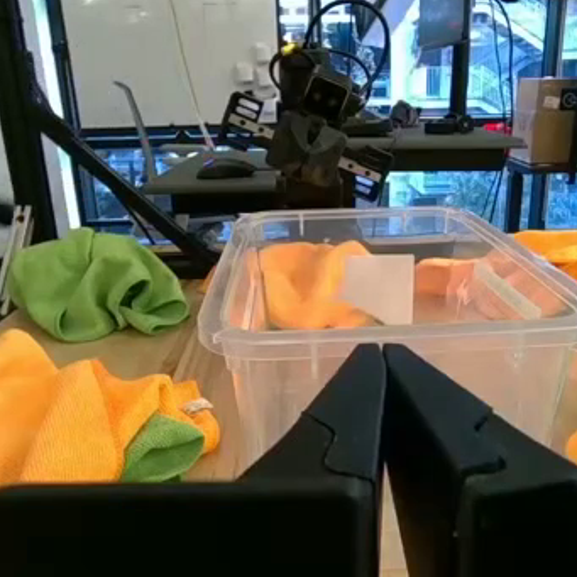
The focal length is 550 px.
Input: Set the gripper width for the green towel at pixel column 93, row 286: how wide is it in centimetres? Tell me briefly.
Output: Roughly 18.2 centimetres.
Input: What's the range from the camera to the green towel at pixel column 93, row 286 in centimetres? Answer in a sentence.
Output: The depth is 58.6 centimetres.
